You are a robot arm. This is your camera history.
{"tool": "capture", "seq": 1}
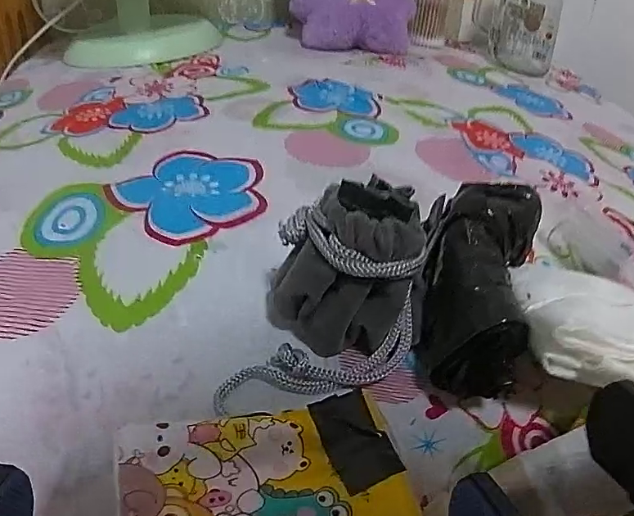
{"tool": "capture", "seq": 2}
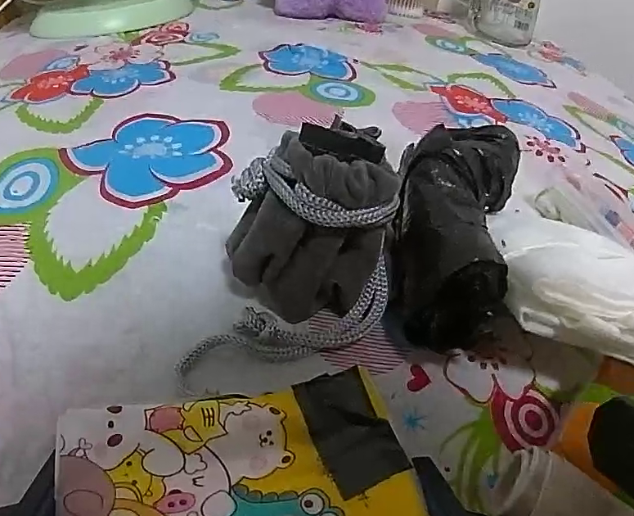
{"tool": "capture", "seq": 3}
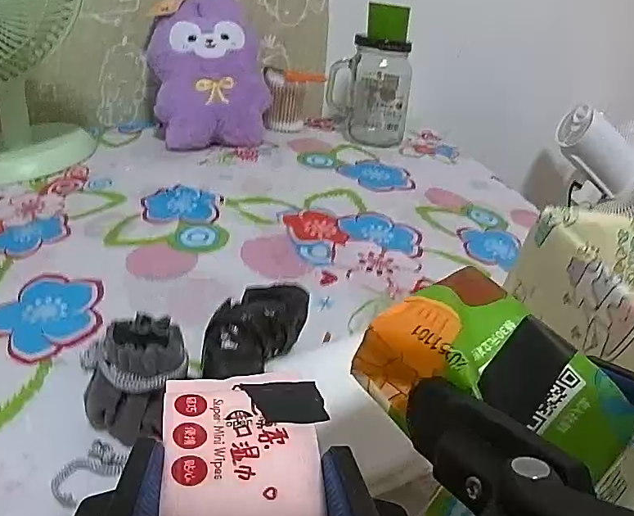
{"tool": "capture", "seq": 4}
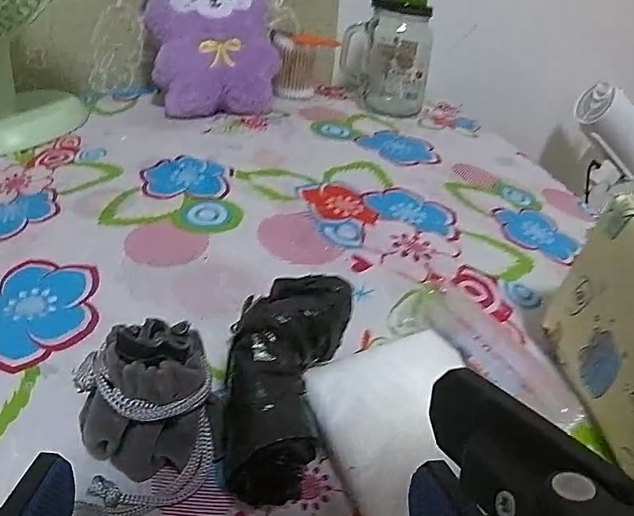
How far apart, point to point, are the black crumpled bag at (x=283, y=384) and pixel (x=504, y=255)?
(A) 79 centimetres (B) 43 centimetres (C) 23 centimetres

(C)

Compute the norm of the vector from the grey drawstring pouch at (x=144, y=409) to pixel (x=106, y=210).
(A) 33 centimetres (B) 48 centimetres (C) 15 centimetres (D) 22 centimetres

(D)

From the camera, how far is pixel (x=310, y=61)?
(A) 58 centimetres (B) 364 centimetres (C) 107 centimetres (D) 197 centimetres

(A)

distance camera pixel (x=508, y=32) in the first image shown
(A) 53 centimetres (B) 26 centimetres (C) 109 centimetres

(A)

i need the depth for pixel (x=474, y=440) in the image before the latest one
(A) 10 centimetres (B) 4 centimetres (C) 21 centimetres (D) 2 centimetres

(A)

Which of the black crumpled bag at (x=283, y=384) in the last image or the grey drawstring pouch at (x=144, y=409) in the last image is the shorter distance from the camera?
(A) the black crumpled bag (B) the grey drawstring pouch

(B)

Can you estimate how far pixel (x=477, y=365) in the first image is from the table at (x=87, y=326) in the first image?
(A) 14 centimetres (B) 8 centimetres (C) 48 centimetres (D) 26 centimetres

(A)

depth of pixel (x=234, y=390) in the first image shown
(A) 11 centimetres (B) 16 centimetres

(B)

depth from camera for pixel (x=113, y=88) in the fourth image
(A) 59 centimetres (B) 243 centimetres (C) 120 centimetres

(A)

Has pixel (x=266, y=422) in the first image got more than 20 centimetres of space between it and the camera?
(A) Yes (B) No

(B)

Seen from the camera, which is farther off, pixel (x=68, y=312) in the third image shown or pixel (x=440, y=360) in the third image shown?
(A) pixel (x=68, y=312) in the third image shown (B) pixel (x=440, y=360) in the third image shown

(A)

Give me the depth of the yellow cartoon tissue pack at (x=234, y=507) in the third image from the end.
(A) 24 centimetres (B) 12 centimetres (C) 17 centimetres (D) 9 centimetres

(D)

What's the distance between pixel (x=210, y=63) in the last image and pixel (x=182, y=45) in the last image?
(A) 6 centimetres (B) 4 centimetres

(B)

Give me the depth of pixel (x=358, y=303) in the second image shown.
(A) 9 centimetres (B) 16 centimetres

(B)

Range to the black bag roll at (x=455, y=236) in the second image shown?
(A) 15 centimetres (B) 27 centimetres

(A)

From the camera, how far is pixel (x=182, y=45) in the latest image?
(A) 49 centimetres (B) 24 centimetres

(A)

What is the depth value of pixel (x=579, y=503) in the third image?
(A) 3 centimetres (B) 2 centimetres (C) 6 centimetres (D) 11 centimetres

(C)

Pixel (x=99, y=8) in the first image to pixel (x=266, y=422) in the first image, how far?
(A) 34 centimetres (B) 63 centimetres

(B)

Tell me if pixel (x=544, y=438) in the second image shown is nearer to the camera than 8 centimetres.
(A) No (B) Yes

(A)

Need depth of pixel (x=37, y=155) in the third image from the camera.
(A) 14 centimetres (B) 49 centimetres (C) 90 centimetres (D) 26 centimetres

(B)

